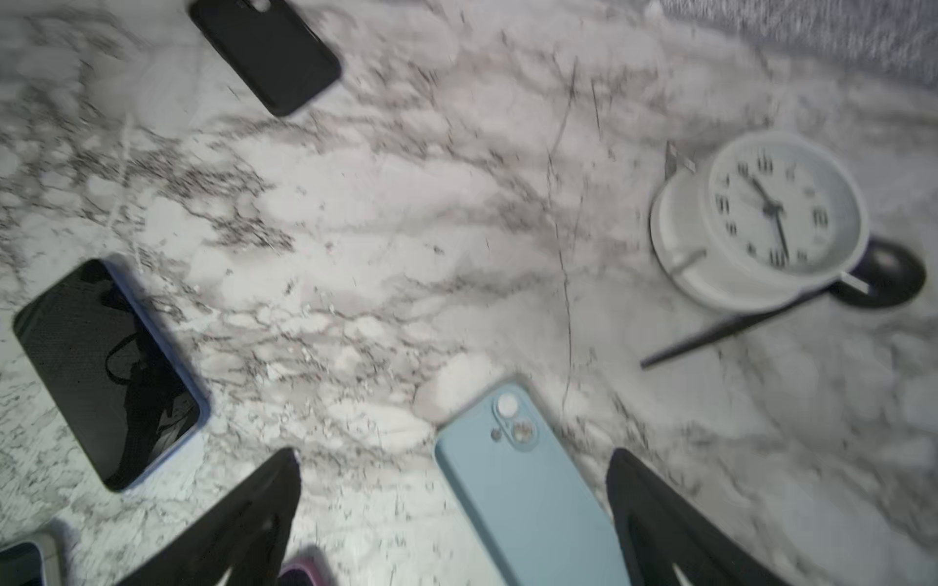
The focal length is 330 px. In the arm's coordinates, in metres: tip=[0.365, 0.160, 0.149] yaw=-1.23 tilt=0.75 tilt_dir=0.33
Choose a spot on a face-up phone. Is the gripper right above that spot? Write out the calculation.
Face-up phone: pixel (109, 372)
Where the gripper would land: (450, 419)
Error right in the picture ≈ -0.233 m
Error up in the picture ≈ 0.030 m
Picture right, in the arm's axes = (cos(yaw), sin(yaw)) = (cos(-1.23), sin(-1.23)) = (0.334, -0.942)
Picture up, in the arm's axes = (-sin(yaw), cos(yaw)) = (0.942, 0.334)
Move = error right × picture right + error up × picture up = -0.233 × (0.334, -0.942) + 0.030 × (0.942, 0.334) = (-0.050, 0.230) m
Goal = tip + move = (0.365, 0.160) + (-0.050, 0.230) = (0.315, 0.390) m
Distance to move = √((-0.050)² + 0.230²) = 0.235 m
Lined up (within 0.02 m)? 0.235 ≥ 0.02, so no
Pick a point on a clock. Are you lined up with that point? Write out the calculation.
Clock: pixel (761, 218)
Where the gripper would land: (450, 419)
Error right in the picture ≈ 0.205 m
Error up in the picture ≈ 0.120 m
Picture right, in the arm's axes = (cos(yaw), sin(yaw)) = (cos(-1.23), sin(-1.23)) = (0.334, -0.942)
Picture up, in the arm's axes = (-sin(yaw), cos(yaw)) = (0.942, 0.334)
Move = error right × picture right + error up × picture up = 0.205 × (0.334, -0.942) + 0.120 × (0.942, 0.334) = (0.182, -0.153) m
Goal = tip + move = (0.365, 0.160) + (0.182, -0.153) = (0.547, 0.007) m
Distance to move = √(0.182² + (-0.153)²) = 0.238 m
Lined up (within 0.02 m)? 0.238 ≥ 0.02, so no
